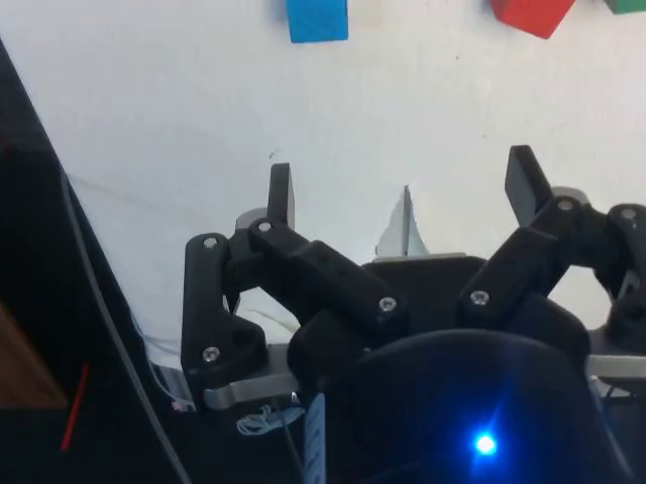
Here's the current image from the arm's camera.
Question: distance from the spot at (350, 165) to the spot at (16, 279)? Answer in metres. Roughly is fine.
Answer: 0.90

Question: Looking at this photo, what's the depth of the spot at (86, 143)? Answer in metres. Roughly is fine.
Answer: 0.66

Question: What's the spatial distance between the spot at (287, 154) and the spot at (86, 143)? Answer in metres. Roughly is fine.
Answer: 0.21

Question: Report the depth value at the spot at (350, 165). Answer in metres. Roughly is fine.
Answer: 0.68

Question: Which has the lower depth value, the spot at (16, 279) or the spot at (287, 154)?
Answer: spot at (287, 154)

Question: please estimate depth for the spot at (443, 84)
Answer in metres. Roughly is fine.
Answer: 0.60

